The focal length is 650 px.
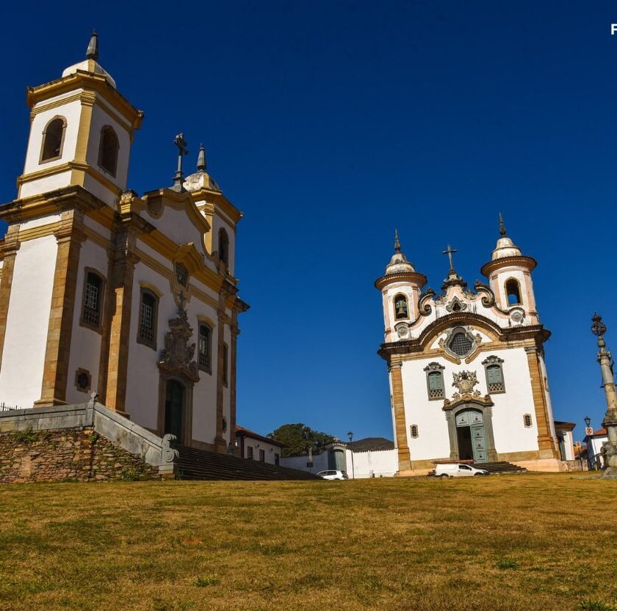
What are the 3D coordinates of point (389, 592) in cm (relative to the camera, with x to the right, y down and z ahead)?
(71, 250, 563)

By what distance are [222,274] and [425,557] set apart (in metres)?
22.6

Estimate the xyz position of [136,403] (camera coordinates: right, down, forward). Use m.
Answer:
(-5.57, 3.17, 21.00)

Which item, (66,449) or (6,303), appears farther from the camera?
(6,303)

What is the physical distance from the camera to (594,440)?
6184cm

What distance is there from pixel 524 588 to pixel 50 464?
1365 cm

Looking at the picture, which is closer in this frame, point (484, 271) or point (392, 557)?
point (392, 557)

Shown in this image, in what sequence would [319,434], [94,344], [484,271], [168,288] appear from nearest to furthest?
[94,344] < [168,288] < [484,271] < [319,434]

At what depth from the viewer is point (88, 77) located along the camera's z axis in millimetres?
22359

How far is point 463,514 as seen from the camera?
9906mm

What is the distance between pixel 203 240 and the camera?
27.7m

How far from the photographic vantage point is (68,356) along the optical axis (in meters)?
18.9

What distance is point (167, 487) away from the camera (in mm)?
13102

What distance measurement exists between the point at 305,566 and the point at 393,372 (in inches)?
1291

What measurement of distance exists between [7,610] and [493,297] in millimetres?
36095

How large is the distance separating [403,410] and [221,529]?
30409mm

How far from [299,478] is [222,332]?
6.93 meters

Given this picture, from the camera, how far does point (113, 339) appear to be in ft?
66.9

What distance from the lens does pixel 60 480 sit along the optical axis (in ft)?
52.2

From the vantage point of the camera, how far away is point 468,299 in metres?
38.9

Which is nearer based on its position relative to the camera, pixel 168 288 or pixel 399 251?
pixel 168 288

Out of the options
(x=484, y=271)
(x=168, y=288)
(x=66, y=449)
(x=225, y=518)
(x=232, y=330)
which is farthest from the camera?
(x=484, y=271)

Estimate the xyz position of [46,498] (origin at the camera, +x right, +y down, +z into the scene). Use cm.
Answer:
(-470, 347, 1161)
